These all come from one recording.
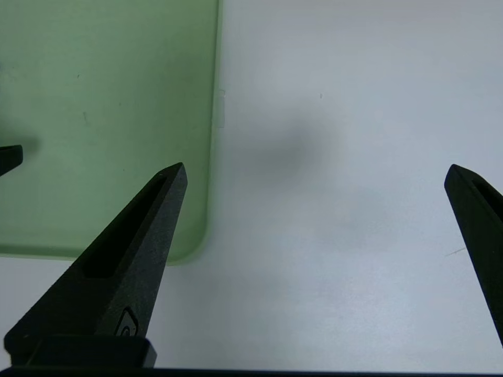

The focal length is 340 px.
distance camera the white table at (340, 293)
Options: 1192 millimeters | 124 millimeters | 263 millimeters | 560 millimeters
263 millimeters
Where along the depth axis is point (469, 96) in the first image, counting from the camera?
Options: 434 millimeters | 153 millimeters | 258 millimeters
258 millimeters
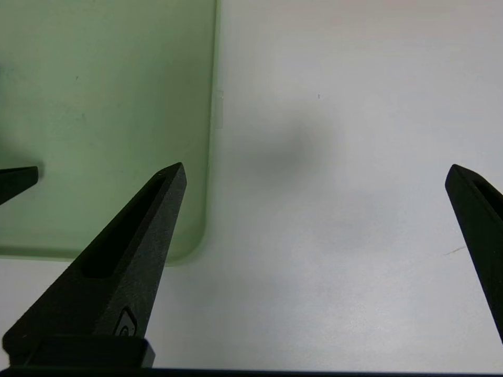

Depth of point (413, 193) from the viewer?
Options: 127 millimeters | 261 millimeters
261 millimeters
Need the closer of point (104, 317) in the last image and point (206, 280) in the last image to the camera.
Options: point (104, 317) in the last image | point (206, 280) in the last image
point (104, 317) in the last image
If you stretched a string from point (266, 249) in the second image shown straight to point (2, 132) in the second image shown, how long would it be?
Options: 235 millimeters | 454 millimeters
235 millimeters
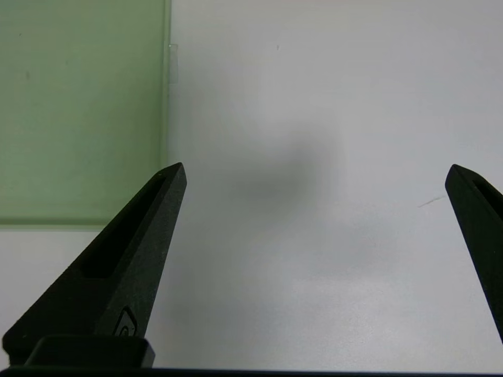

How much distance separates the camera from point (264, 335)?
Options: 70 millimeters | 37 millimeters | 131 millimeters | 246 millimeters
246 millimeters
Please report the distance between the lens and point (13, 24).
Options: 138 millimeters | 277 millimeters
277 millimeters
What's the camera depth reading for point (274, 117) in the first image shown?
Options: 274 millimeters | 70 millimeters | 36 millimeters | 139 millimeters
274 millimeters
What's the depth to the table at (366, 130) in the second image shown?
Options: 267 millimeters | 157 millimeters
267 millimeters
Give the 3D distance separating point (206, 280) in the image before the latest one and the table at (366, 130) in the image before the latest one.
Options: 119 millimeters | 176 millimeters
176 millimeters
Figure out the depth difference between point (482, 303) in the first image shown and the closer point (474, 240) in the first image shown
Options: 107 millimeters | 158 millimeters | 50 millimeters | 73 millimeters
158 millimeters
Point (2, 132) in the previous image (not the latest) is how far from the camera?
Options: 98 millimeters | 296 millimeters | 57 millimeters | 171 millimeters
296 millimeters
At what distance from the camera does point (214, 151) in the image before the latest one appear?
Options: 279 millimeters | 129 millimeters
279 millimeters
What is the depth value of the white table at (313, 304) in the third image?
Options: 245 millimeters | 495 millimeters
245 millimeters
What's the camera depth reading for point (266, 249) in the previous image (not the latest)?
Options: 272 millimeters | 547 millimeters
272 millimeters
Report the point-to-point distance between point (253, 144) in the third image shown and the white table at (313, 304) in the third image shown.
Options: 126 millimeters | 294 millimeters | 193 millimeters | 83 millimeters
126 millimeters
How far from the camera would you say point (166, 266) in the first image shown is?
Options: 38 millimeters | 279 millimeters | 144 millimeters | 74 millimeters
279 millimeters
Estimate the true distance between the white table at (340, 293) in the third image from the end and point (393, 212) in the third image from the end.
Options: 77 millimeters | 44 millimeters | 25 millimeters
77 millimeters
